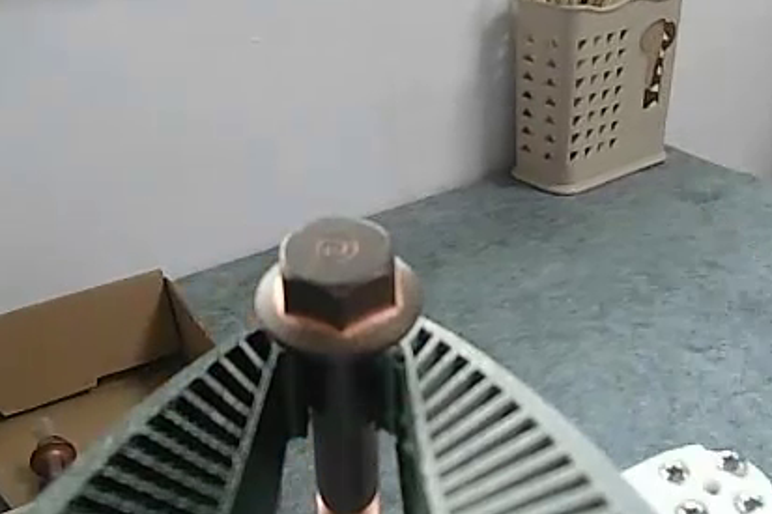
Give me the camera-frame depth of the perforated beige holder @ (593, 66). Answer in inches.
26.5 inches.

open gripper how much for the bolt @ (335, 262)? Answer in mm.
15 millimeters.

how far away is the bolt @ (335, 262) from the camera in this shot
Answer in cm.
11.3 centimeters.

